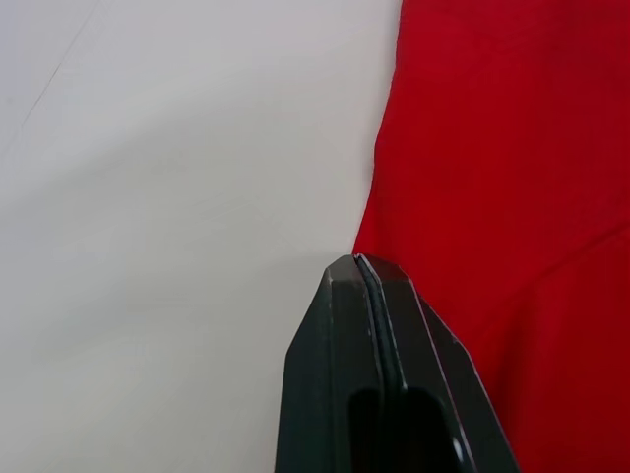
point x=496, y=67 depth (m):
0.12
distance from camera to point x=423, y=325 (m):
0.06
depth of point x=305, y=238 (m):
0.11
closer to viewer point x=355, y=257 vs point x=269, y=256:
point x=355, y=257
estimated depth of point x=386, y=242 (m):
0.10
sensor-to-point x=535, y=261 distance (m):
0.09
